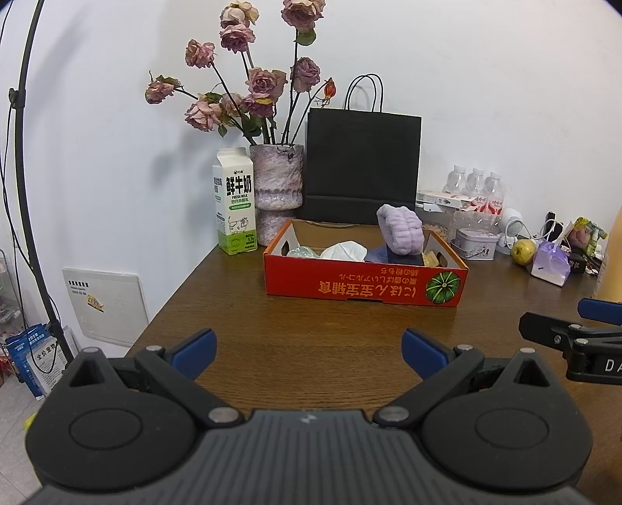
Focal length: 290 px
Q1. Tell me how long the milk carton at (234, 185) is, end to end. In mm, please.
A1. 235 mm

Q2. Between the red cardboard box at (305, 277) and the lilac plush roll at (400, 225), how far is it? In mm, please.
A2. 168 mm

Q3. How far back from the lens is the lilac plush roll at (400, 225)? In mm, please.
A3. 428 mm

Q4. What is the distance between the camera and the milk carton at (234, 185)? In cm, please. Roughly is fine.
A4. 59 cm

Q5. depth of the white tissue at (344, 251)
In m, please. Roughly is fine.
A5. 0.50 m

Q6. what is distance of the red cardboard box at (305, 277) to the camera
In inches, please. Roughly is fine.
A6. 18 in

